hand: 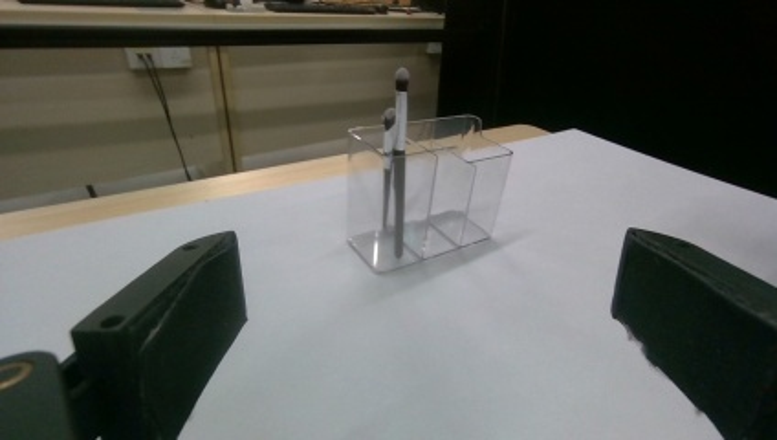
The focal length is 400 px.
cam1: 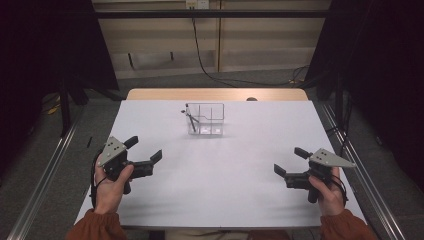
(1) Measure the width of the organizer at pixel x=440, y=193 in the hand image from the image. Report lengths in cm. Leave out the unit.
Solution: 13.5
